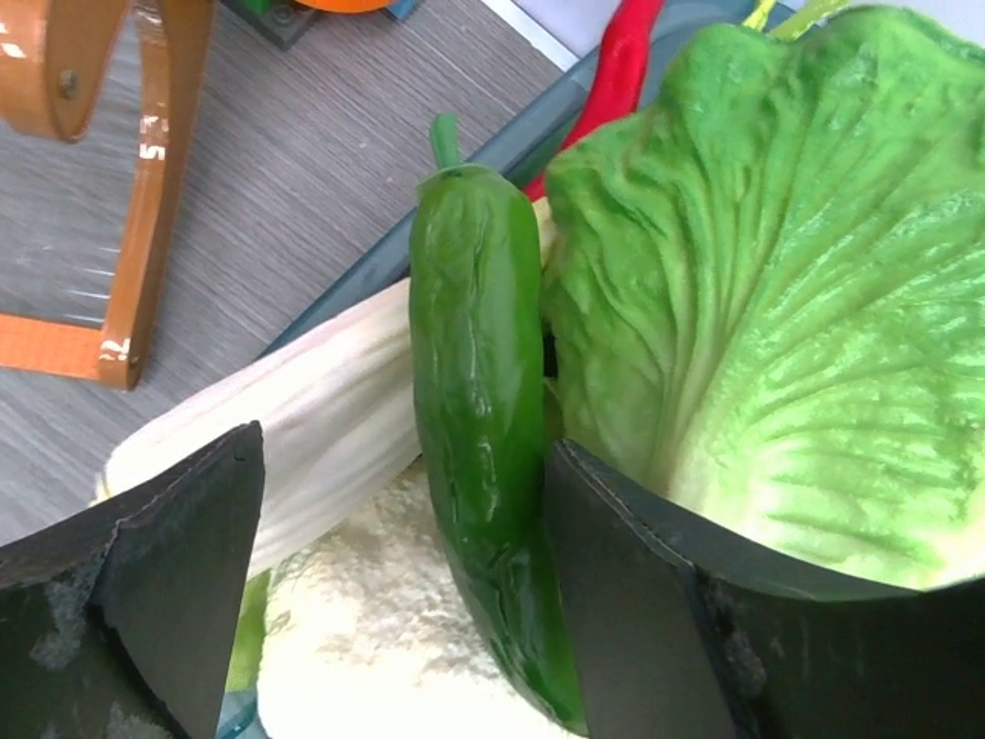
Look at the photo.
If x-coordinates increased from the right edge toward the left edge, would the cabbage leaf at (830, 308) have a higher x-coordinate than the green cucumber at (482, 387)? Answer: no
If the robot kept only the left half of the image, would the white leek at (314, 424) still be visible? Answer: yes
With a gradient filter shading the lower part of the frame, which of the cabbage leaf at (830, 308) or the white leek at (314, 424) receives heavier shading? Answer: the white leek
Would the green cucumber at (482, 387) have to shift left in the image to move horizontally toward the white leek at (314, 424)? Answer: yes
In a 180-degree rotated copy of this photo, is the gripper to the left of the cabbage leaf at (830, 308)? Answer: no
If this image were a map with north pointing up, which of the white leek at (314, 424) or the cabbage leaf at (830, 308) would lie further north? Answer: the cabbage leaf
